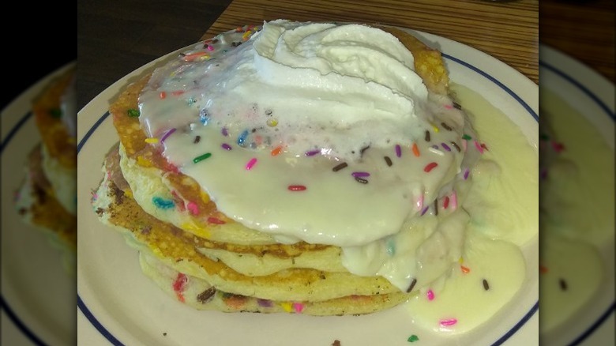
Prompt: Not the length, the width: how wide is the funfetti pancake at pixel column 294, row 171?
Response: Measured across, the funfetti pancake at pixel column 294, row 171 comes to 14.0 cm.

Prompt: For a two-finger grasp, how wide is the pancake stack at pixel column 262, row 251?
Response: For the pancake stack at pixel column 262, row 251, the width is 13.5 cm.

Prompt: Camera-to-funfetti pancake at pixel column 294, row 171 range?
Response: As far as I can tell, the funfetti pancake at pixel column 294, row 171 is 31.7 cm from the camera.

Prompt: How far is the funfetti pancake at pixel column 294, row 171 from the pancake stack at pixel column 262, row 251?
Response: The straight-line distance between the funfetti pancake at pixel column 294, row 171 and the pancake stack at pixel column 262, row 251 is 3.1 cm.

